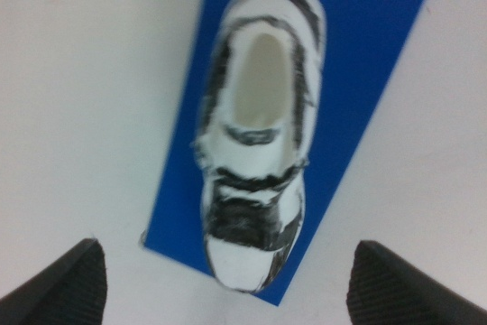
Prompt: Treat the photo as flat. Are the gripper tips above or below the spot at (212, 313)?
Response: Above.

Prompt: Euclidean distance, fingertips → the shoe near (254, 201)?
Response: 3.0 inches.

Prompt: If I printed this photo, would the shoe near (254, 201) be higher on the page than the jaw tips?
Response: Yes.

